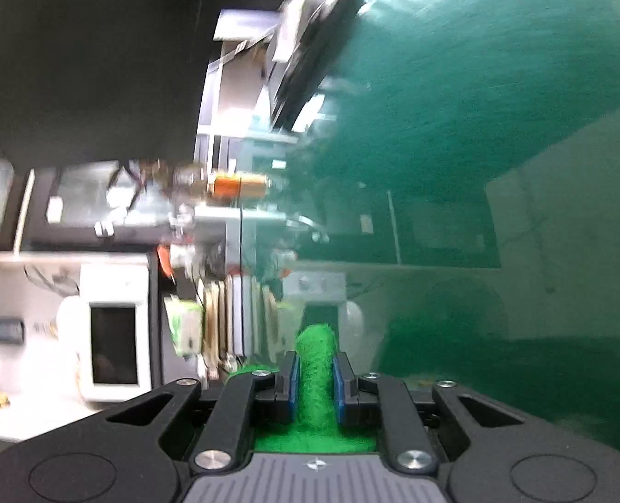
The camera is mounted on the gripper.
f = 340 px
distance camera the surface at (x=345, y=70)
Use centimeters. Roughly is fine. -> 27 centimeters.
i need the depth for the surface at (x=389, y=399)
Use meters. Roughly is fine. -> 0.08 meters.
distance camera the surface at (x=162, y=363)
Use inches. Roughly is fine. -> 40 inches.
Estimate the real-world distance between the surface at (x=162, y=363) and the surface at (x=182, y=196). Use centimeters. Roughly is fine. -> 58 centimeters.
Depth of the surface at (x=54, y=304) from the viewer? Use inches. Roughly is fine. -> 44 inches.
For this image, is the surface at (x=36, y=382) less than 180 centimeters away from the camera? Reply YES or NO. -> YES.
